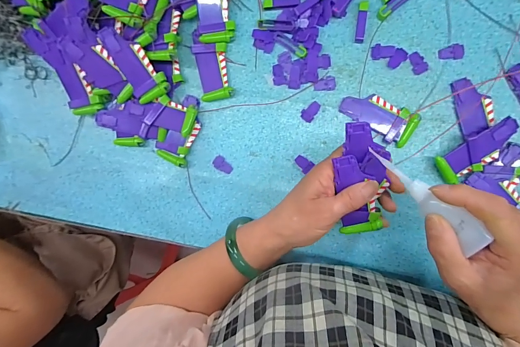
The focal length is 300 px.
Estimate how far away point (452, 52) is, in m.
0.349
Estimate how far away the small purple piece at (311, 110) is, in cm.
37.9
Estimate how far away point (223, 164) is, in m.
0.398
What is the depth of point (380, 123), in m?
0.362
